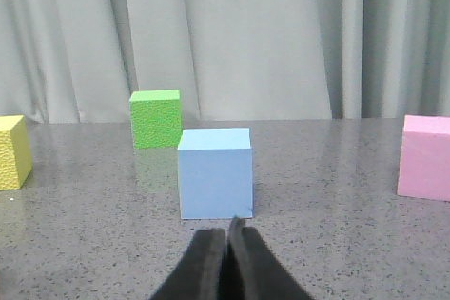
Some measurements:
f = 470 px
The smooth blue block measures 0.059 meters across.
